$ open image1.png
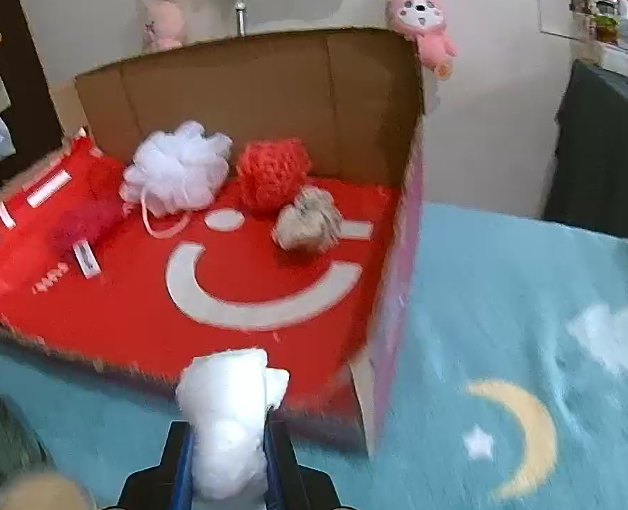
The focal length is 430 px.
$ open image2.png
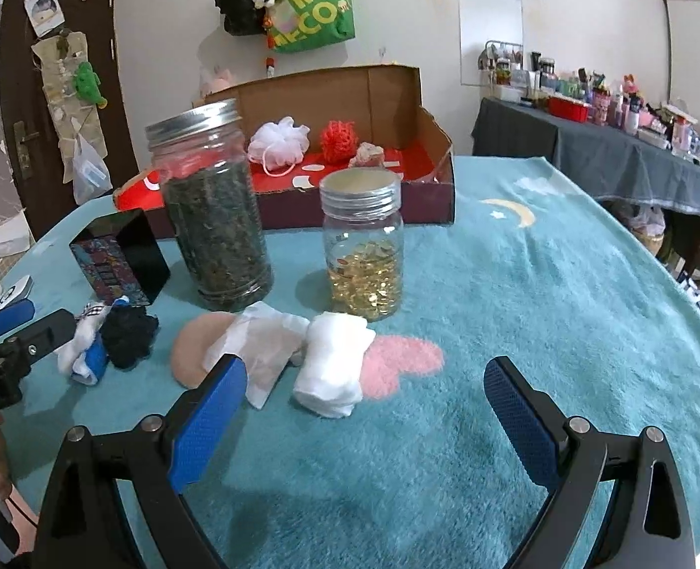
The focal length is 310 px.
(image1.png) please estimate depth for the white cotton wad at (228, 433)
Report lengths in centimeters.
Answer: The image puts the white cotton wad at (228, 433) at a depth of 10.1 cm.
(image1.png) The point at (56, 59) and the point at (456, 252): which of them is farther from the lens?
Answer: Between the point at (56, 59) and the point at (456, 252), the object deeper in the scene is the point at (56, 59).
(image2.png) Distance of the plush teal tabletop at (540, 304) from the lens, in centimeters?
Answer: Looking through the camera, the plush teal tabletop at (540, 304) is about 16.9 cm away.
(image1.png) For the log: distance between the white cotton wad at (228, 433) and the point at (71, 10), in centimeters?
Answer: The white cotton wad at (228, 433) and the point at (71, 10) are 170.7 cm apart.
